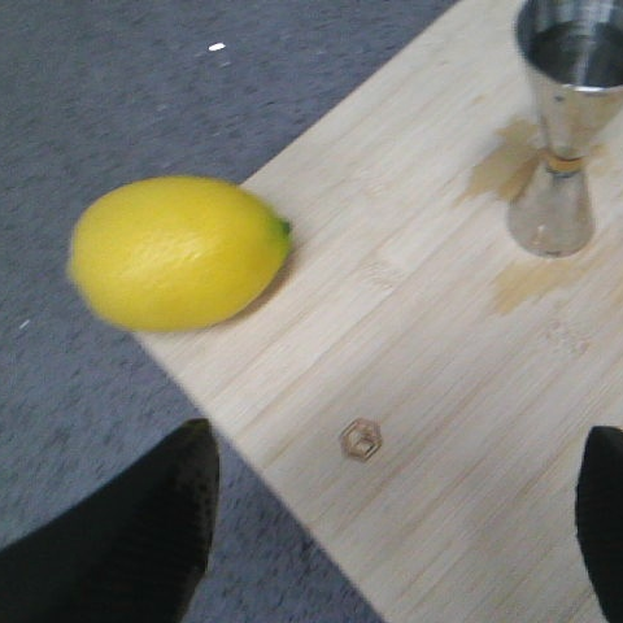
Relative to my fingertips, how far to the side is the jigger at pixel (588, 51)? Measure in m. Right: 0.062 metres
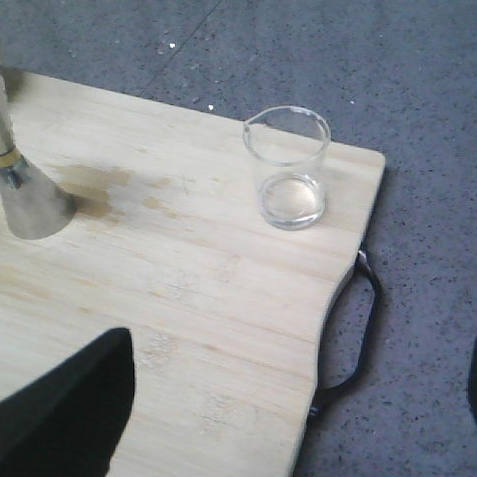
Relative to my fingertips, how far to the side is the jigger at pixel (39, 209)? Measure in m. Left: 0.157 metres
